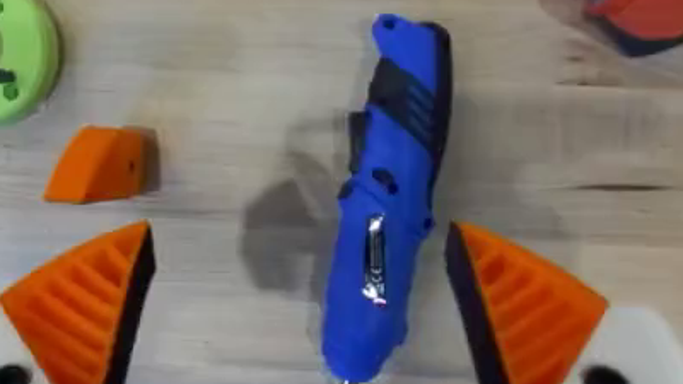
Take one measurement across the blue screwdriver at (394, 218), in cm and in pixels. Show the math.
Real span: about 5.1 cm
Edges: (341, 210), (432, 225)
Apparent span = sqrt((432 - 341)^2 + (225 - 210)^2) = 92 px
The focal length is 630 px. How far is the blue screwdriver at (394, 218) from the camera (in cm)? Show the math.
Depth = focal length * real span / apparent span = 630 * 5.1 / 92 = 34.9 cm
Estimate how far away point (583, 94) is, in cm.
36.6
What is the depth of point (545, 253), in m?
0.375
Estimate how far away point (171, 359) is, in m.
0.393
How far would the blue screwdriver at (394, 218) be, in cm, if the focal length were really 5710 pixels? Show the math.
Depth = focal length * real span / apparent span = 5710 * 5.1 / 92 = 316.5 cm
